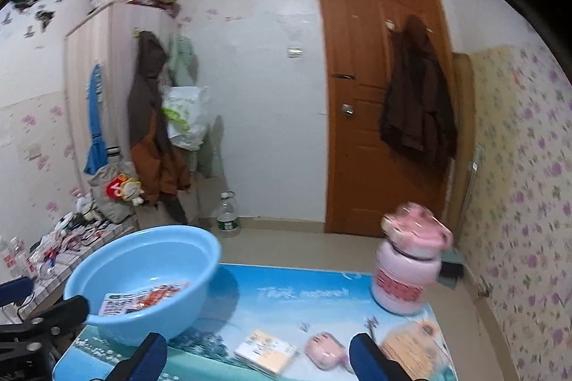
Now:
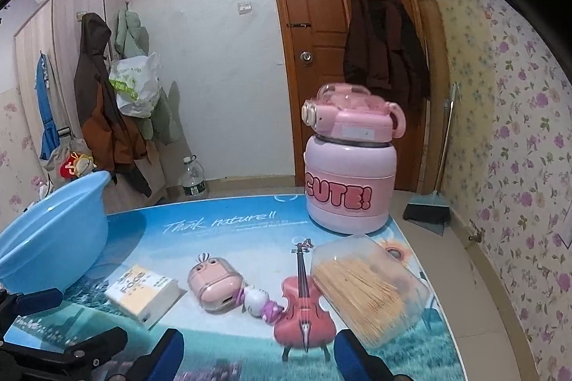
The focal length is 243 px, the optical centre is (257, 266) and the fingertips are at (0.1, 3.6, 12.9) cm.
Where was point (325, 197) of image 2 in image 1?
[391, 290]
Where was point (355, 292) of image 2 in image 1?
[408, 359]
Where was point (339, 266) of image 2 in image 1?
[397, 340]
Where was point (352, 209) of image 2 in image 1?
[407, 300]
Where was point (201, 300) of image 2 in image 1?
[320, 362]
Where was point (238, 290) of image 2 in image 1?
[344, 357]
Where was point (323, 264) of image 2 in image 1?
[388, 339]
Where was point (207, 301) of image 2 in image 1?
[324, 363]
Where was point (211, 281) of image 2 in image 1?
[328, 351]
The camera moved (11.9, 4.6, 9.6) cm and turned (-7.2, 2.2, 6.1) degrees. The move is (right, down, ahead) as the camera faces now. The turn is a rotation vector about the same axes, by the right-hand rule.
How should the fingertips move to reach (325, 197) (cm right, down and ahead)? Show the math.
In image 1: (391, 290)
Lens distortion: too large to triangulate
Depth ~ 23.7 cm
Right of the camera ~ 7.0 cm
Down from the camera ~ -7.2 cm
From the fingertips = (right, down, depth) - fingertips = (7.0, -7.2, 23.7) - (0.1, 3.6, 12.9) = (6.9, -10.8, 10.8) cm
Between the fingers? no
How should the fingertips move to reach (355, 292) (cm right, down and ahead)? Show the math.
In image 1: (408, 359)
Lens distortion: too large to triangulate
Depth ~ 18.2 cm
Right of the camera ~ 7.8 cm
Down from the camera ~ 2.0 cm
From the fingertips = (right, down, depth) - fingertips = (7.8, 2.0, 18.2) - (0.1, 3.6, 12.9) = (7.7, -1.6, 5.3) cm
Between the fingers? no
